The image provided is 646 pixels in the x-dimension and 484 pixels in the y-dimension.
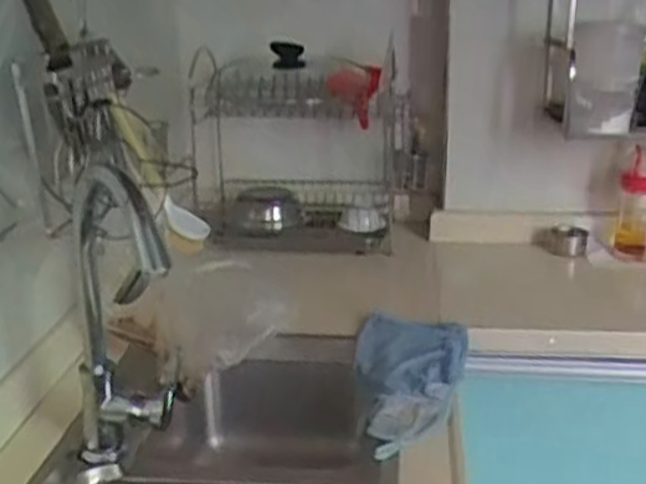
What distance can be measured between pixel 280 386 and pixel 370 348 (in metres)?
0.156

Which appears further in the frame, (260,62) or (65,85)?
(260,62)

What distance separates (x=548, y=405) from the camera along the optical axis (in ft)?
4.615

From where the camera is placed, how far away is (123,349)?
1195 millimetres

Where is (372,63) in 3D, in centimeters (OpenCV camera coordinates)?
(9.2, -33.5, 160.4)

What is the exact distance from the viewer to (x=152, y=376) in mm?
1213

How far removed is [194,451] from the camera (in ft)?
4.266

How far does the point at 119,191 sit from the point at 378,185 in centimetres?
110.8

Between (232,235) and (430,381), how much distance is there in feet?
2.180

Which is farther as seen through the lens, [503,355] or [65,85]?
[503,355]

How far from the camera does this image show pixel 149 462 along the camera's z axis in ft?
3.420

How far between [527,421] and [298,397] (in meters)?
0.412

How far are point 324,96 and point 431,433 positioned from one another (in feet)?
2.677

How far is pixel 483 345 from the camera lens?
4.319ft

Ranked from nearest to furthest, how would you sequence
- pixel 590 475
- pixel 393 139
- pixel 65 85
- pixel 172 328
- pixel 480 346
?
pixel 65 85, pixel 172 328, pixel 480 346, pixel 590 475, pixel 393 139

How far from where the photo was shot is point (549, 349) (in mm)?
1338

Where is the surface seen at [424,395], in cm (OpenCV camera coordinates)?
(13.1, 19.8, 110.1)

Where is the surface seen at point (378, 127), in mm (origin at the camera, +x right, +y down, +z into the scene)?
(107, -222, 1647)

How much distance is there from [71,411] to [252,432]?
0.908ft

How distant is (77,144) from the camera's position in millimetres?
955

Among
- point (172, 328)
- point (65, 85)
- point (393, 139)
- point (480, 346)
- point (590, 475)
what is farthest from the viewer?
point (393, 139)

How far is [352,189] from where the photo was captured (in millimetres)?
1878

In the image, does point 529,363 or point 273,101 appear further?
point 273,101
